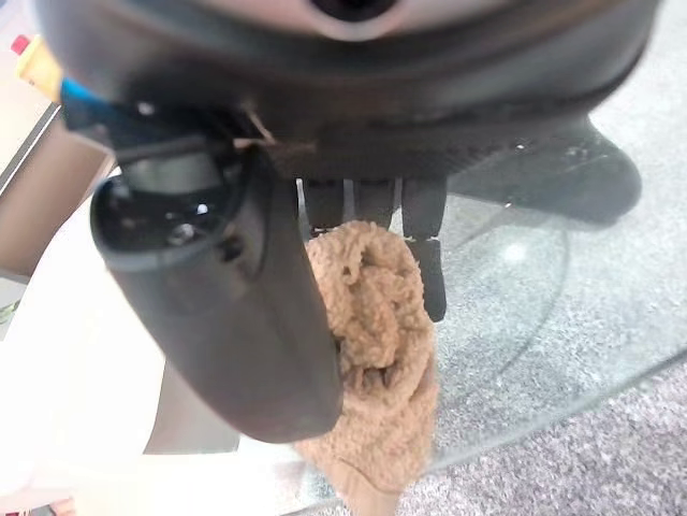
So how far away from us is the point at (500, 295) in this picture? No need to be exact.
About 49 centimetres from the camera.
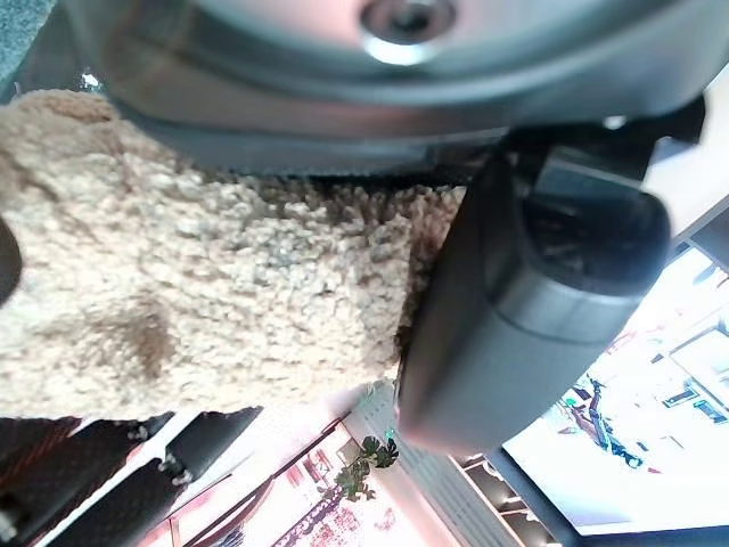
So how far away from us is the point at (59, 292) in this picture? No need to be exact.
About 8 centimetres from the camera.
